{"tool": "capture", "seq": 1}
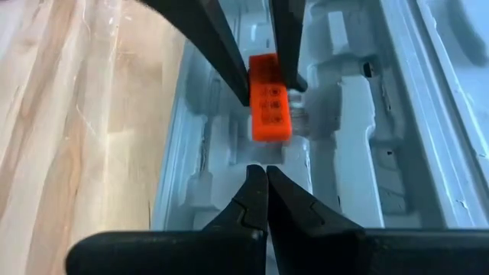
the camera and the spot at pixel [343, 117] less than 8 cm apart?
no
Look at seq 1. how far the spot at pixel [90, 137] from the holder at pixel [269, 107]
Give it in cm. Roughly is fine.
~14 cm
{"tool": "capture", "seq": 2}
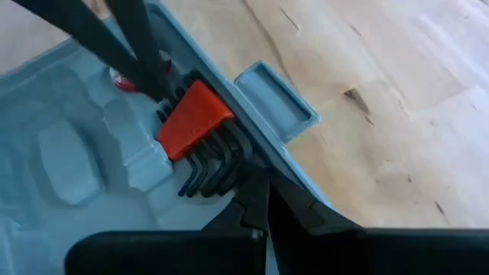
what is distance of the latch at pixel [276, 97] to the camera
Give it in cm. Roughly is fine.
~11 cm
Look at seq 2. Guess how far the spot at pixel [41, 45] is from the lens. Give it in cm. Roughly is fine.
~17 cm
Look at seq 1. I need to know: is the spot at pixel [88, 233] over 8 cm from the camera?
yes
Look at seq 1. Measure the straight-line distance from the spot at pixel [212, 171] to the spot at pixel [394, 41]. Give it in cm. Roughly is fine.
~12 cm
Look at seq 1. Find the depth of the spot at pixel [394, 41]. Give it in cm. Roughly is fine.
~13 cm
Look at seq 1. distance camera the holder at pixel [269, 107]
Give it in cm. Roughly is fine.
~11 cm
